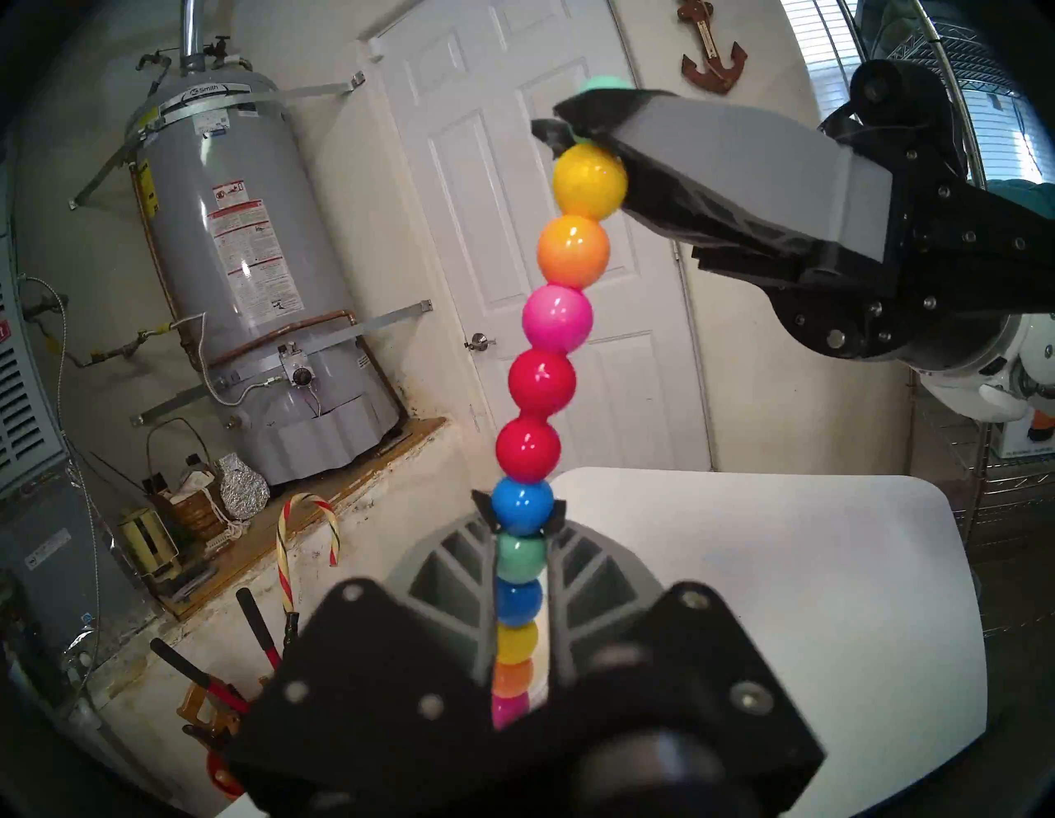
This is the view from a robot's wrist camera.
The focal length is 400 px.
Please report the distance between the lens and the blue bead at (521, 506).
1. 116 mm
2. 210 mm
1
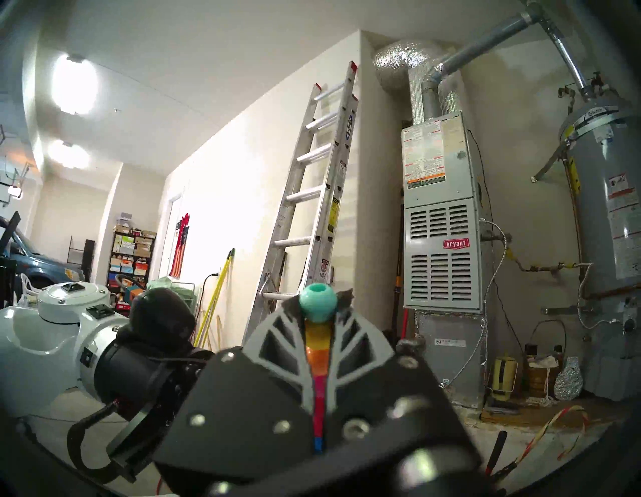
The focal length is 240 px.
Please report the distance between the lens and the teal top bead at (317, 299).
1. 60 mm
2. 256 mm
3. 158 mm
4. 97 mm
4
